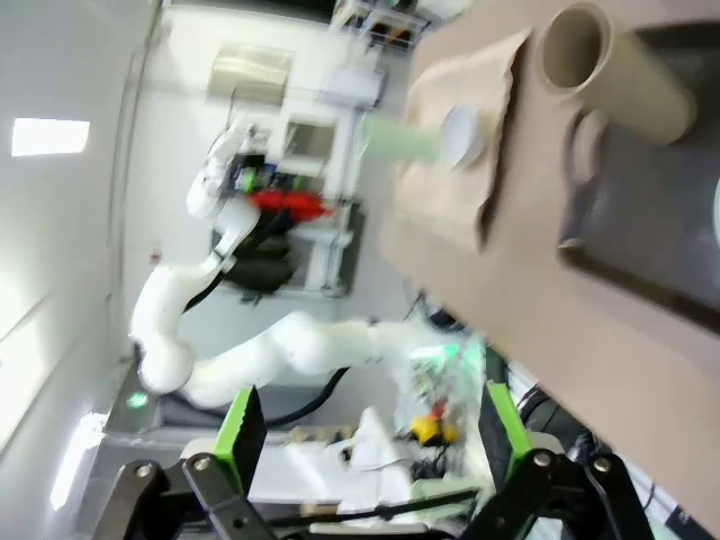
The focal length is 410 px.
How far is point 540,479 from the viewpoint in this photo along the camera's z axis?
86 mm

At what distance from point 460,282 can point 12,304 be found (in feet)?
7.726

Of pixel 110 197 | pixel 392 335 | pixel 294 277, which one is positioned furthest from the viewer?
pixel 294 277

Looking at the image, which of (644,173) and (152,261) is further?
(152,261)

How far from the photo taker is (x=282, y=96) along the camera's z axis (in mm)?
3693

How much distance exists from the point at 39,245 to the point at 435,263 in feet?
8.053

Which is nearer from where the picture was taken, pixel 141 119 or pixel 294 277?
pixel 141 119

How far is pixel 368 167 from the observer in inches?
157.07

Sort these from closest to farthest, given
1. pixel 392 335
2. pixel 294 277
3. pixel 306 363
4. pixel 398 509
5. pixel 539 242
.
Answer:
pixel 539 242 → pixel 398 509 → pixel 306 363 → pixel 392 335 → pixel 294 277

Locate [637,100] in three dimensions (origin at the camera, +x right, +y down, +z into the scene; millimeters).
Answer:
(223, -146, 261)

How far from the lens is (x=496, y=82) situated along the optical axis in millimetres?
607

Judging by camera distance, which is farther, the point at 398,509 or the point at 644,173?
the point at 398,509

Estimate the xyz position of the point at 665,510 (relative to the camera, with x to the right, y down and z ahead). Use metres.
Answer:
(0.406, 0.313, 0.379)

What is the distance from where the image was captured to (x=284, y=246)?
163.40 inches

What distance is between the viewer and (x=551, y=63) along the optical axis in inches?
11.86

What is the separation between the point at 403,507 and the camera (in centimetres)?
61.5

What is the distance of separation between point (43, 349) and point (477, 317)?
2739 millimetres

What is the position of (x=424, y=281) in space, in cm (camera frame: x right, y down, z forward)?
(12.2, 0.6, 83.9)

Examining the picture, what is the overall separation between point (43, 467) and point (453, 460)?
110.46 inches

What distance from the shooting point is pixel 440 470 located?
88.4cm

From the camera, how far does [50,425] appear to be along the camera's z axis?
2.135 m

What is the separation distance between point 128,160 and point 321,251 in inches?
88.08

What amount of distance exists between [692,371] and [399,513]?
0.512m
